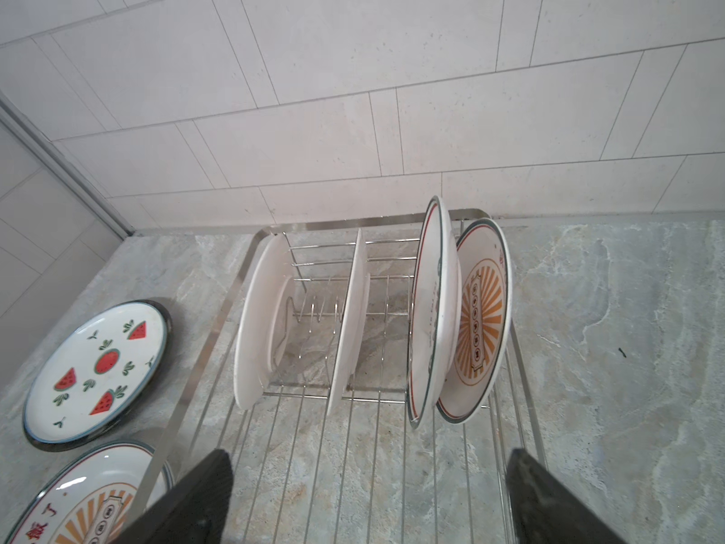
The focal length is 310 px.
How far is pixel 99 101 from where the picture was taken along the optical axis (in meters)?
0.518

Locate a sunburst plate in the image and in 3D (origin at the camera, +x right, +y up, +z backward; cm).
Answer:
[82, 499], at (-32.7, -24.8, -33.6)

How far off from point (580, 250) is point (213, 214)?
674 millimetres

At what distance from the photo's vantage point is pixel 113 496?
333mm

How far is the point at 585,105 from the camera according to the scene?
1.304 feet

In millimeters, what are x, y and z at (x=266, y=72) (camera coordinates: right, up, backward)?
(-135, 257, -441)

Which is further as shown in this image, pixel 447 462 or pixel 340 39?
pixel 340 39

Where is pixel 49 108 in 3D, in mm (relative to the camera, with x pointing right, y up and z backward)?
(-541, 265, -543)

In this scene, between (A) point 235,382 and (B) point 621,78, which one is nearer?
(A) point 235,382

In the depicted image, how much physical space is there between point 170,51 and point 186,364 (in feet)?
1.370

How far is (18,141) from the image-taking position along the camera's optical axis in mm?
573

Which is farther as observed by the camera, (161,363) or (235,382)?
(161,363)

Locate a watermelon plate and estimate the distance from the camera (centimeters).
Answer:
(97, 372), 45.1 centimeters

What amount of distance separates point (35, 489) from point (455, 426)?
542mm

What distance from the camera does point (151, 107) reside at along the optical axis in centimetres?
50.8

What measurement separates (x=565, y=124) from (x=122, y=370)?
0.702 m

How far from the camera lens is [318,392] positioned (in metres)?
0.381

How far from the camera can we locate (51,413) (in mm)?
420

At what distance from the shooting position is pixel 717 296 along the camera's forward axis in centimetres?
36.0
